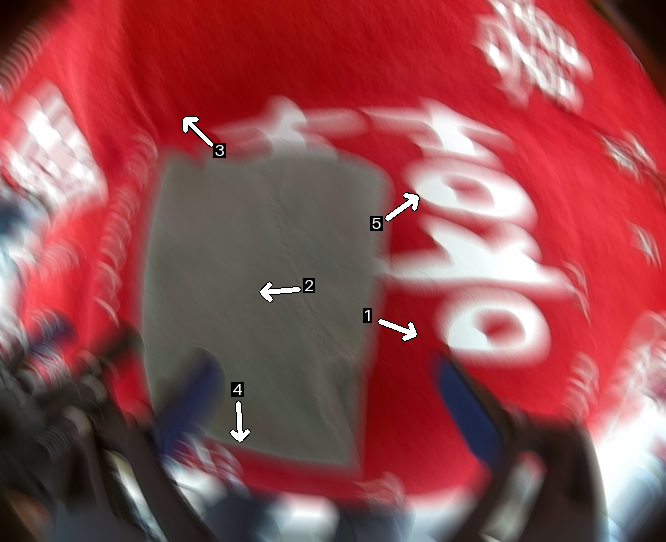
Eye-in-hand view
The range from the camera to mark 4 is 17.3 centimeters.
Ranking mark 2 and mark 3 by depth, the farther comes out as mark 3.
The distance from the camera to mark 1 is 21.0 centimeters.
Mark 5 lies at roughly 23.2 centimeters from the camera.
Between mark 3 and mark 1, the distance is 40.2 centimeters.
